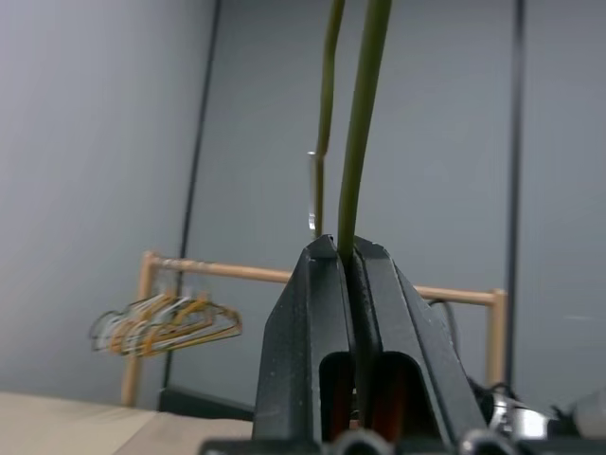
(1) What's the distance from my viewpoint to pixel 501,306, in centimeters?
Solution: ~69.1 cm
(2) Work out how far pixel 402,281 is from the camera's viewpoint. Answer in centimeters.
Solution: ~7.4 cm
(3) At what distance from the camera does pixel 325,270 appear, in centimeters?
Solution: ~7.4 cm
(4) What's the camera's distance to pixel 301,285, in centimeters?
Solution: ~7.2 cm
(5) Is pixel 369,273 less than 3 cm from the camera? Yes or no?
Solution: no
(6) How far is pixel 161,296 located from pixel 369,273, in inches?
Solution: ~30.3 in
